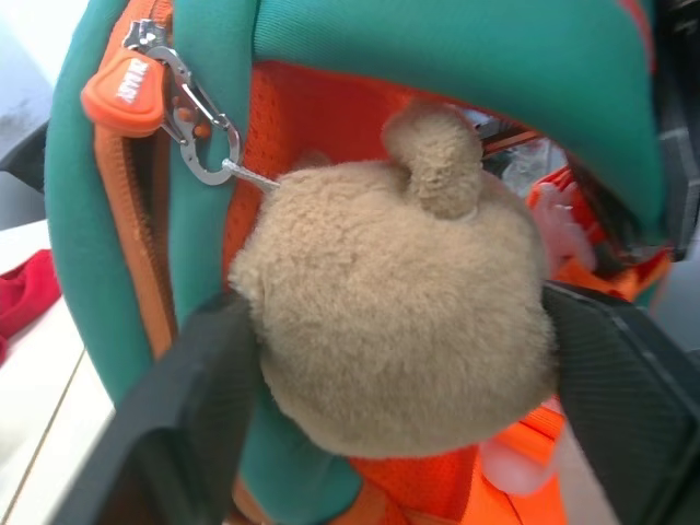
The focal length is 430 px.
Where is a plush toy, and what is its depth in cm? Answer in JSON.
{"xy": [399, 312], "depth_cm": 7.7}
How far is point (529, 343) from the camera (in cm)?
8.3
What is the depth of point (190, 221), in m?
0.09
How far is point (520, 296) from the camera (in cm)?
8.4
